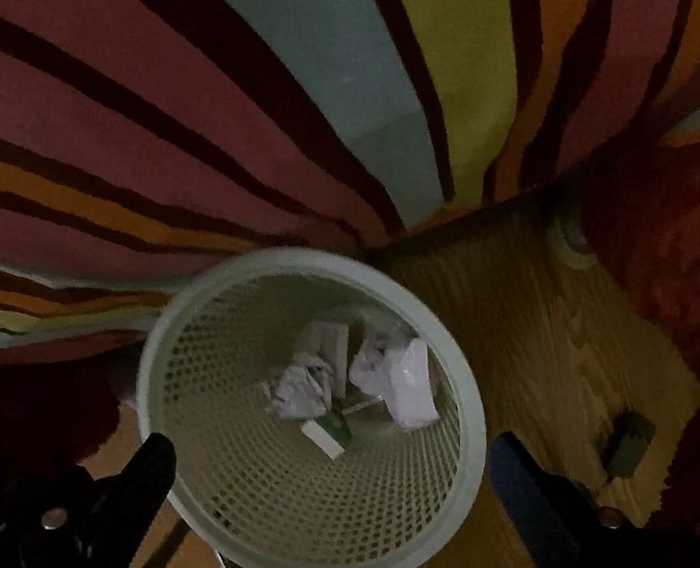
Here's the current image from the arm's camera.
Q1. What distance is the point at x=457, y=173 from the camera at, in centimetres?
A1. 19.1 centimetres, roughly.

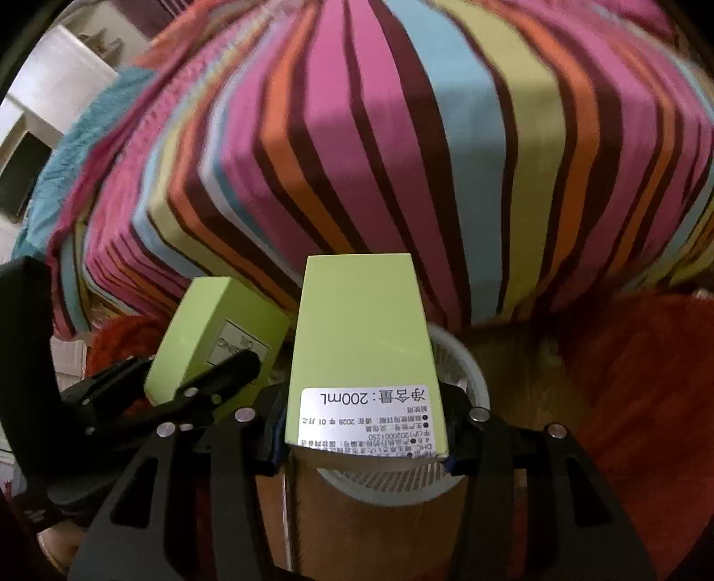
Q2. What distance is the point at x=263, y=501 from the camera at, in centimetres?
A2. 53.0 centimetres, roughly.

